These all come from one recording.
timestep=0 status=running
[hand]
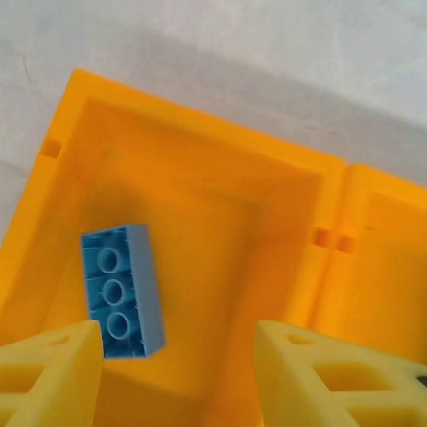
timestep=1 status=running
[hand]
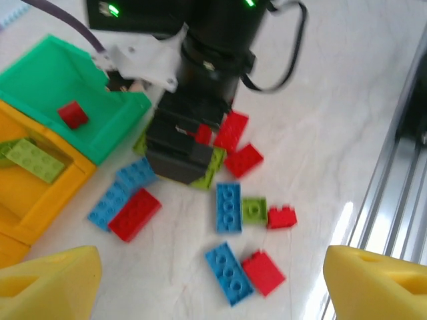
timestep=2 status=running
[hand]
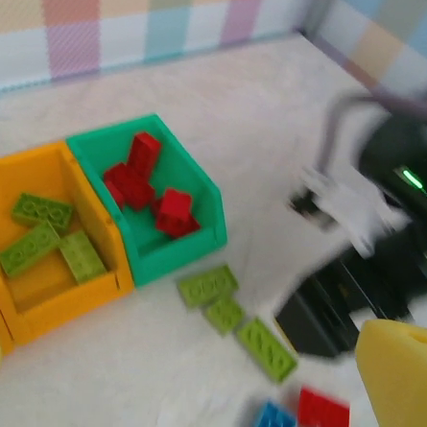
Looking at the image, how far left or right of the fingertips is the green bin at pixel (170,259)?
Left: 5 mm
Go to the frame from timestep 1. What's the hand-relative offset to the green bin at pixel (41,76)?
Left: 257 mm, up: 15 mm and forward: 345 mm
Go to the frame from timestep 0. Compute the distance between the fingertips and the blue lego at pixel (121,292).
About 97 mm
